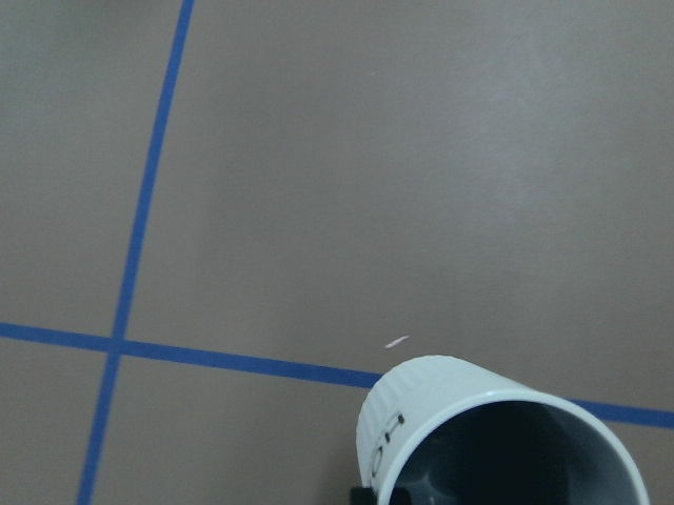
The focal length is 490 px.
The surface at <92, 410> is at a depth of 32.2cm.
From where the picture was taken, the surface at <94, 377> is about 32.7cm away.
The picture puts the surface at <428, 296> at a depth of 31.6cm.
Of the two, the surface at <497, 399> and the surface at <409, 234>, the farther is the surface at <409, 234>.
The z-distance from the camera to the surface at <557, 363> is 29.8cm.
